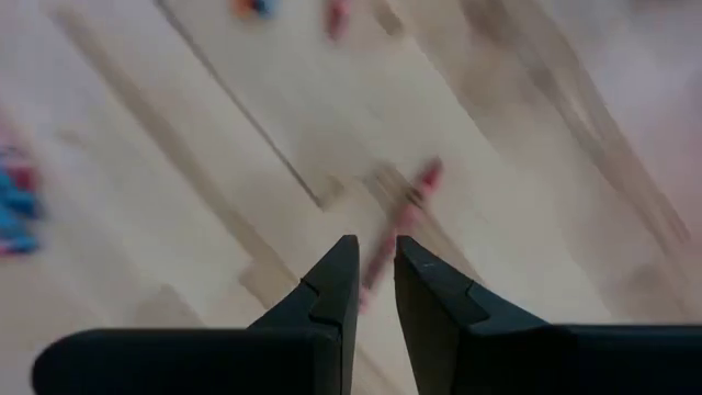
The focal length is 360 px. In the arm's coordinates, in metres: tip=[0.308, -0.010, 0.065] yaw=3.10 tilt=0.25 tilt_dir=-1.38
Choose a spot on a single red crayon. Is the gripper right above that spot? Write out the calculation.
Single red crayon: pixel (400, 215)
Spot straight below the gripper: (376, 215)
Gap right in the picture ~ 0.013 m
Gap up in the picture ~ 0.001 m
Picture right, in the arm's axes = (cos(yaw), sin(yaw)) = (cos(3.10), sin(3.10)) = (-0.999, 0.042)
Picture up, in the arm's axes = (-sin(yaw), cos(yaw)) = (-0.042, -0.999)
Move = gap right * picture right + gap up * picture up = 0.013 * (-0.999, 0.042) + 0.001 * (-0.042, -0.999) = (-0.013, 0.000) m
New position = tip + move = (0.308, -0.010) + (-0.013, 0.000) = (0.295, -0.010) m
Distance to move = sqrt((-0.013)**2 + 0.000**2) = 0.013 m
Lined up (within 0.02 m)? 0.013 < 0.02, so yes
